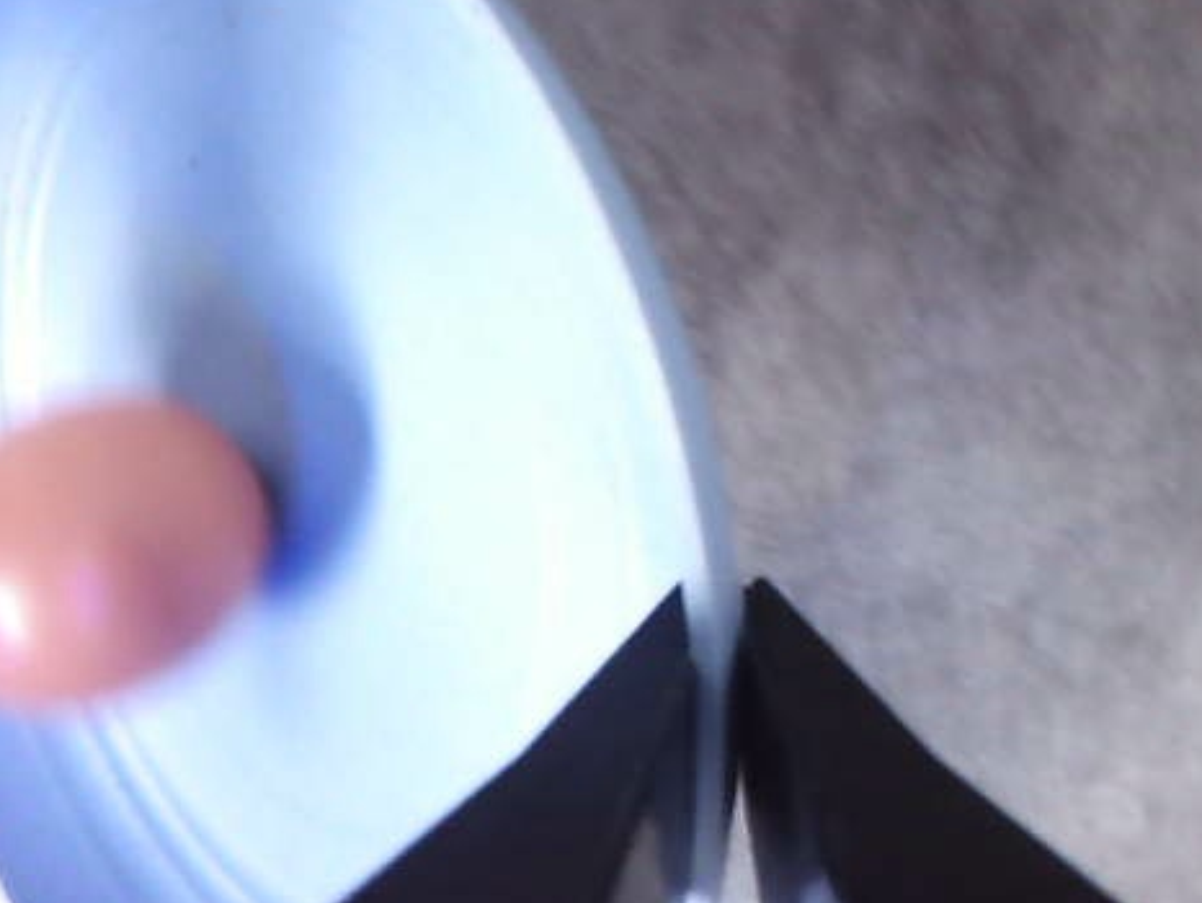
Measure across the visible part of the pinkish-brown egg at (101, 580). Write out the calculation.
Actual size ≈ 4.1 cm
Edge pixels: (40, 422), (138, 677)
Size in pixels = √((138 − 40)² + (677 − 422)²) = 273 px
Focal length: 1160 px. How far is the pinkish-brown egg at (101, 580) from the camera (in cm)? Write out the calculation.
Depth = focal length × actual size ÷ size in pixels = 1160 × 4.1 ÷ 273 = 17.4 cm
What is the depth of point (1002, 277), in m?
0.185
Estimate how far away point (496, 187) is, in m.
0.140
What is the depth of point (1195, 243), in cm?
16.7
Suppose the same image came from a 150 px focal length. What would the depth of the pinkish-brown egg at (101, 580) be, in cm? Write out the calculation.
Depth = focal length × actual size ÷ size in pixels = 150 × 4.1 ÷ 273 = 2.3 cm
